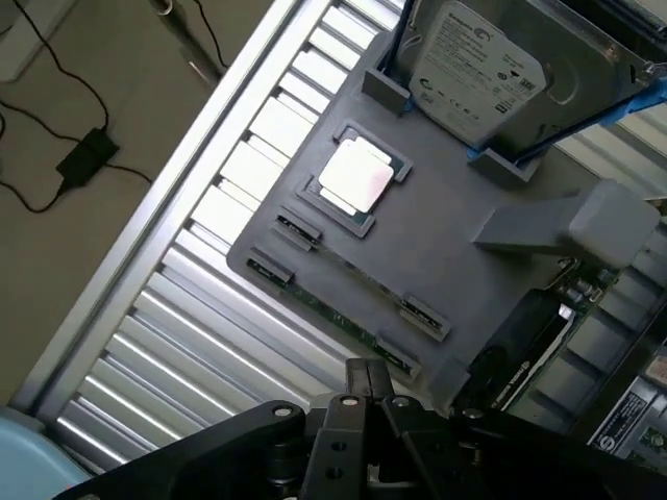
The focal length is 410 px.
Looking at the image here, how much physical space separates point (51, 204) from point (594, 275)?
4.495 ft

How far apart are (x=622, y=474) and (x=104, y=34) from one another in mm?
1457

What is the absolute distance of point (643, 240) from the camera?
0.527 feet

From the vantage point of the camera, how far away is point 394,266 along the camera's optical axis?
0.30 m

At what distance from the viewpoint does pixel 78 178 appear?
1163 millimetres

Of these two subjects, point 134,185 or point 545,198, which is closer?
point 545,198

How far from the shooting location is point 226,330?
314 millimetres

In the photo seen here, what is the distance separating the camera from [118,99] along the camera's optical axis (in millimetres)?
1162

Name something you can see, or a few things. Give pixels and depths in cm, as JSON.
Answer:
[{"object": "ram", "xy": [339, 310], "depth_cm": 30.4}, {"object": "small square silver processor chip", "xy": [357, 178], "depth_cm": 28.6}, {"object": "brownish floor", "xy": [66, 59], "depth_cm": 116.6}, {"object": "tray", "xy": [460, 250], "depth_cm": 30.0}]

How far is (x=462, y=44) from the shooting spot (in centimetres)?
19.6

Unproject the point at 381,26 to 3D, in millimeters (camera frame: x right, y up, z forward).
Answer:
(37, 170, 303)

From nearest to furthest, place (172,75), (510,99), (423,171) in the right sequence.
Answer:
(510,99) < (423,171) < (172,75)

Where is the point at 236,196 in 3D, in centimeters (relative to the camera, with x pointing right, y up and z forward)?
(-7.3, 4.5, 31.3)

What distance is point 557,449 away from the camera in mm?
86

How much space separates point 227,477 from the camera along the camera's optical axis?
0.09 metres

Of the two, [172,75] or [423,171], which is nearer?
[423,171]

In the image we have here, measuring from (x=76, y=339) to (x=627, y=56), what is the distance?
1.236ft

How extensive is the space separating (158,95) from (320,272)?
108.7cm
